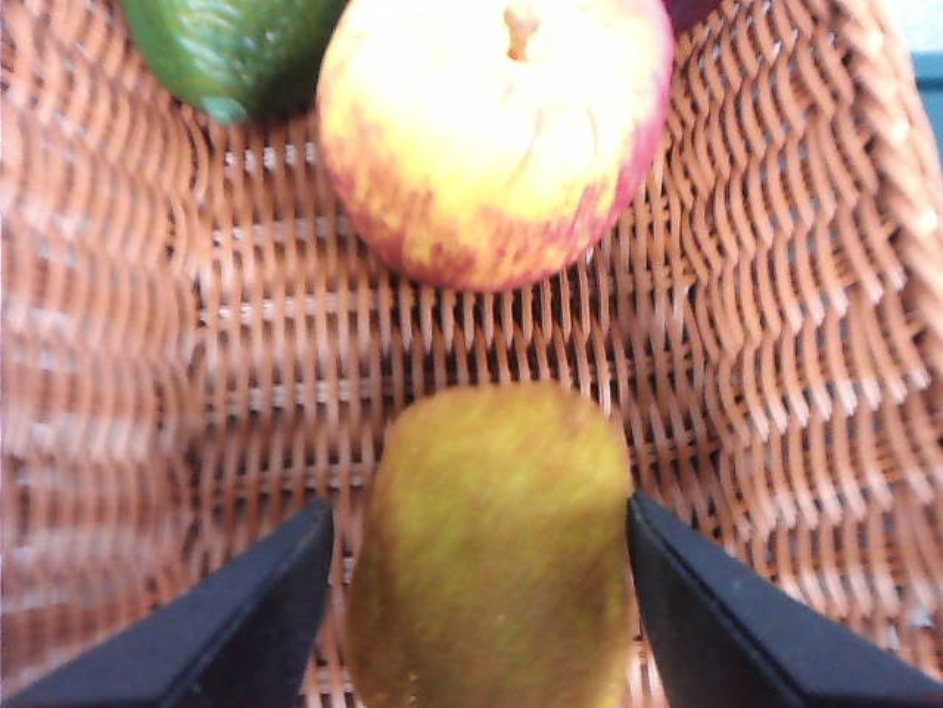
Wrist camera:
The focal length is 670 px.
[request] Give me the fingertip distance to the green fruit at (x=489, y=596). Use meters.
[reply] The fingertips are 0.016 meters from the green fruit at (x=489, y=596).
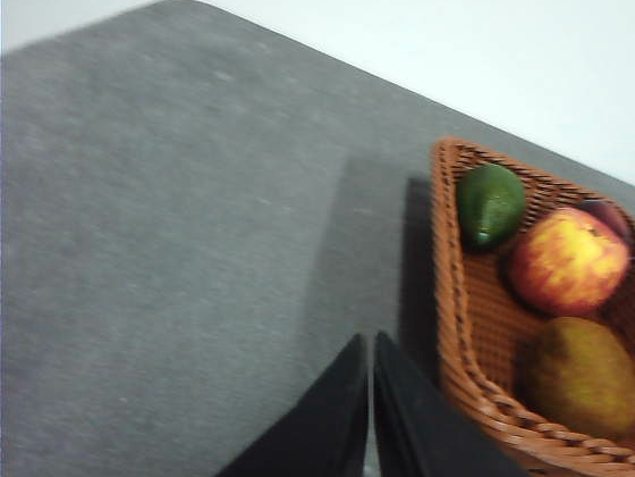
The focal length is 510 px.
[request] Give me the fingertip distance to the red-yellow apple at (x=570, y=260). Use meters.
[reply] The fingertips are 0.241 meters from the red-yellow apple at (x=570, y=260).
